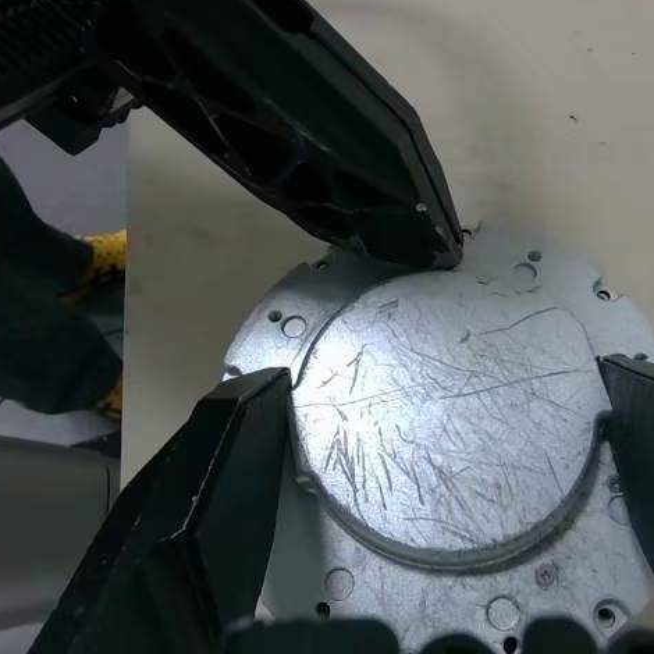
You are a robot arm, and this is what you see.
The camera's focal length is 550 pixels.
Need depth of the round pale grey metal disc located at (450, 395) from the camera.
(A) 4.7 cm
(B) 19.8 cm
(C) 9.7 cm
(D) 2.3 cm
C
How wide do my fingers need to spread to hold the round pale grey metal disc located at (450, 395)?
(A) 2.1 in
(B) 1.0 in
A
